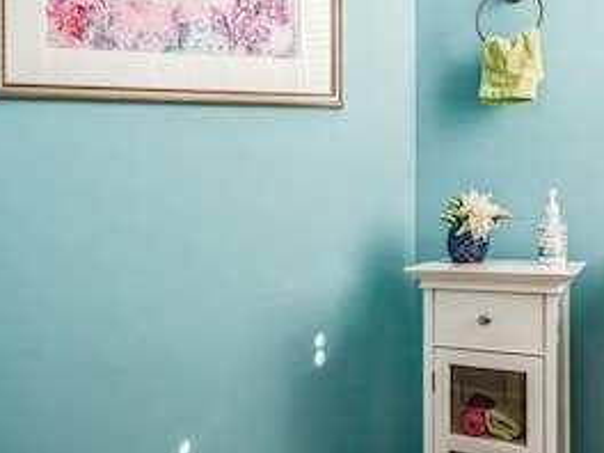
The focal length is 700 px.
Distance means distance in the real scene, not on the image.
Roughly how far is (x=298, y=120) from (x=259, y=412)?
770mm

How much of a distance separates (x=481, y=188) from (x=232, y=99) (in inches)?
27.6

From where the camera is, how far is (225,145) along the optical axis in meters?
1.76

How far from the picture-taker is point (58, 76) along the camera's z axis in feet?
5.27

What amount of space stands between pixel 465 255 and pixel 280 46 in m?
0.70

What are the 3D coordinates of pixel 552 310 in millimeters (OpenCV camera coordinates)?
(507, 167, 1448)

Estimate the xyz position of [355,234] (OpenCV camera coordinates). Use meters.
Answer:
(0.14, 0.02, 1.90)

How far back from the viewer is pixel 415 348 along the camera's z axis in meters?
1.99

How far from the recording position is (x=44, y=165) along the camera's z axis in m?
1.62

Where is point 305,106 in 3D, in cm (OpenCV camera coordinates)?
(1, -32, 181)

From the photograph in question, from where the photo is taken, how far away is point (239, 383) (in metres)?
1.81

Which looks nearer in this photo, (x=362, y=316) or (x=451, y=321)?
(x=451, y=321)

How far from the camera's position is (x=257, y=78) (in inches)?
69.5

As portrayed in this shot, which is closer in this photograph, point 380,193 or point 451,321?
point 451,321

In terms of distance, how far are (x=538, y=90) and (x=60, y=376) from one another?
1.38 m

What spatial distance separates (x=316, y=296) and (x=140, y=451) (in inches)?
23.2

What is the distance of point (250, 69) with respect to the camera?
1759 millimetres

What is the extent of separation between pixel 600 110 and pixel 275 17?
33.2 inches

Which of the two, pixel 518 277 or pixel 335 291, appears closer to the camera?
pixel 518 277

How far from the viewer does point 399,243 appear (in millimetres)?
1956

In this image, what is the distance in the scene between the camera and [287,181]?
5.98 ft
